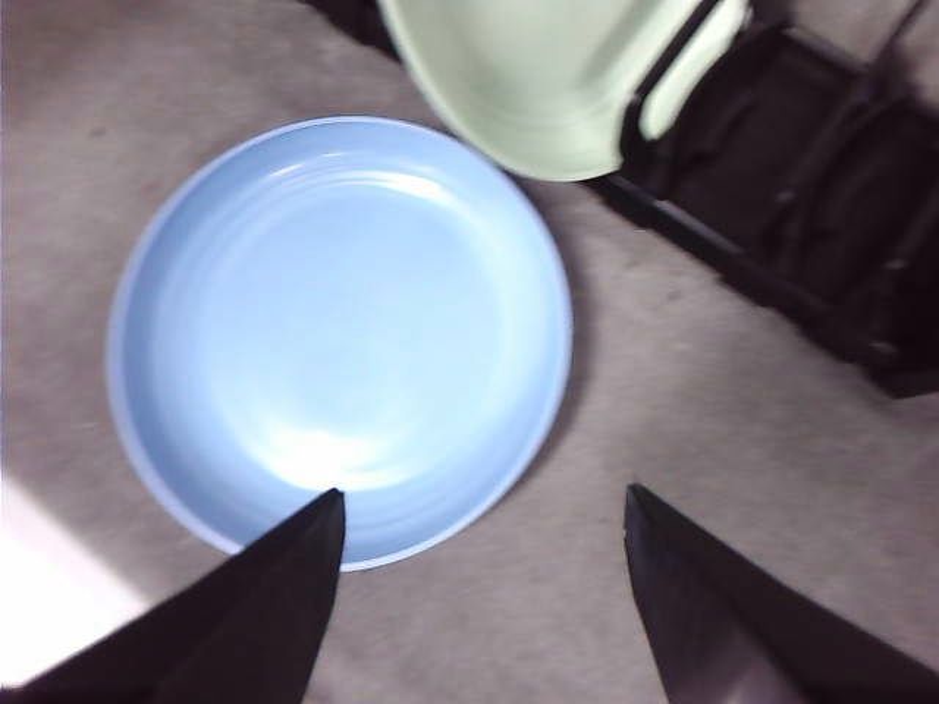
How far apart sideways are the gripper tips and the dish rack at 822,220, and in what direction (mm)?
148 mm to the right

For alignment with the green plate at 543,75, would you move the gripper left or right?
Right

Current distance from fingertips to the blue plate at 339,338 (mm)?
203 mm

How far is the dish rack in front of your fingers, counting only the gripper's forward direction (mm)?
186 mm

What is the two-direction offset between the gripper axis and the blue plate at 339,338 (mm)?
67 mm to the left; 35 mm down

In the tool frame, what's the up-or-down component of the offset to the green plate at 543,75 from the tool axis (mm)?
79 mm up

